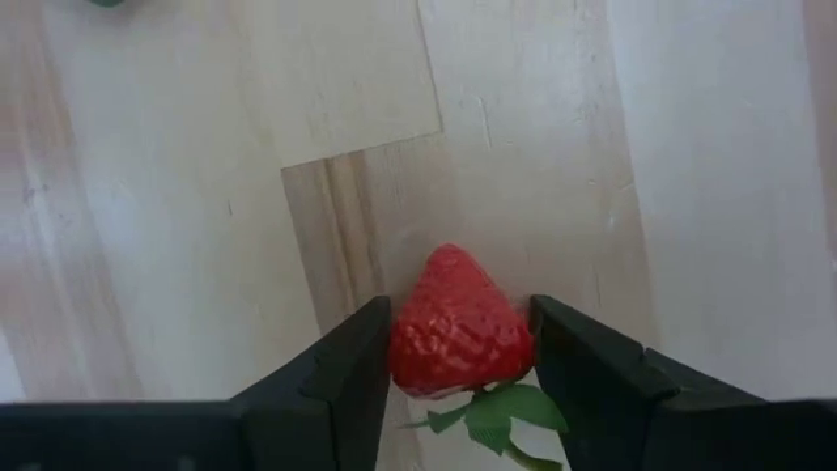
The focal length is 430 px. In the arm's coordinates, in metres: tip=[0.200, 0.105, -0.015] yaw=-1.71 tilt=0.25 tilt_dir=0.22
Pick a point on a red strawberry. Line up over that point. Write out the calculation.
Red strawberry: pixel (458, 322)
Spot straight below the gripper: (461, 310)
Offset right in the picture ≈ -0.001 m
Offset up in the picture ≈ 0.003 m
Picture right, in the arm's axes = (cos(yaw), sin(yaw)) = (cos(-1.71), sin(-1.71)) = (-0.139, -0.990)
Picture up, in the arm's axes = (-sin(yaw), cos(yaw)) = (0.990, -0.139)
Move = offset right × picture right + offset up × picture up = -0.001 × (-0.139, -0.990) + 0.003 × (0.990, -0.139) = (0.003, 0.001) m
New position = tip + move = (0.200, 0.105) + (0.003, 0.001) = (0.203, 0.106) m
Length of the move = √(0.003² + 0.001²) = 0.003 m
Lined up before the move (within 0.02 m)? 0.003 < 0.02, so yes
